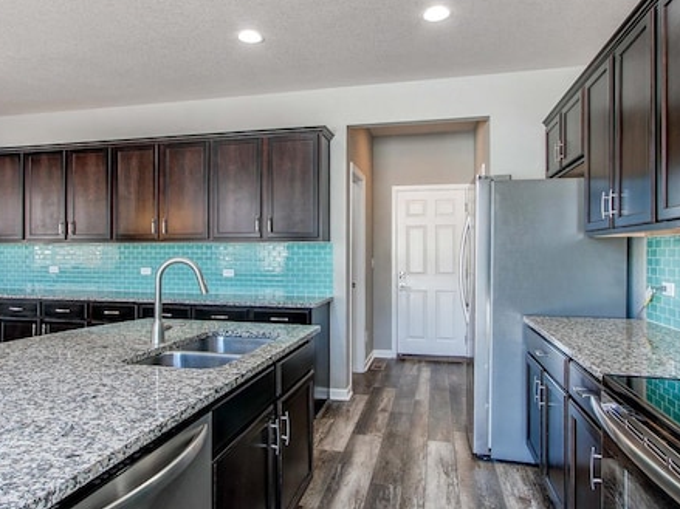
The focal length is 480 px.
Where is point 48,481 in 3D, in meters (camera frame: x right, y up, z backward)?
(-0.48, -0.38, -0.77)

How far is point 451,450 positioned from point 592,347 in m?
1.41

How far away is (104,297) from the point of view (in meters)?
3.97

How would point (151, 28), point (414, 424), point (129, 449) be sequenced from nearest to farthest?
point (129, 449) → point (151, 28) → point (414, 424)

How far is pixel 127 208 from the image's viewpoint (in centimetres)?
423

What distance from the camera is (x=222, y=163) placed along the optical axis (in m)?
3.99

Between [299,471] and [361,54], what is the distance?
2.74 m

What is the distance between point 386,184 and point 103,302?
10.9 ft

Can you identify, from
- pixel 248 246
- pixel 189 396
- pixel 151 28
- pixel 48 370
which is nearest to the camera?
pixel 189 396

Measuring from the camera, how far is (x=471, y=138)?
5468 mm

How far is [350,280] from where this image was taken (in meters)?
4.25

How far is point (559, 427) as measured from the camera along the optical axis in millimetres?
2158

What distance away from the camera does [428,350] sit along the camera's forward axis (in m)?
5.64

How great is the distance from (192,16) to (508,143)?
2514mm

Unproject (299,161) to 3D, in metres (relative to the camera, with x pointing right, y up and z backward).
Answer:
(-0.33, 0.75, -3.85)

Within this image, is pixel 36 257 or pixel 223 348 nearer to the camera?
pixel 223 348

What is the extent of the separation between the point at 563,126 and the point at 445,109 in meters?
1.01

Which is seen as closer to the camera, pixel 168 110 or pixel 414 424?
pixel 414 424

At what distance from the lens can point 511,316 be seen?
9.48 ft

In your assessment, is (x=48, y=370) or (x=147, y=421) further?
(x=48, y=370)

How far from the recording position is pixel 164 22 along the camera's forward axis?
2.87 metres

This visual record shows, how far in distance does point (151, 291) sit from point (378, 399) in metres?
2.32

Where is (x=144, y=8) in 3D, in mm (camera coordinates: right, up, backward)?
(-1121, 1409, -2701)
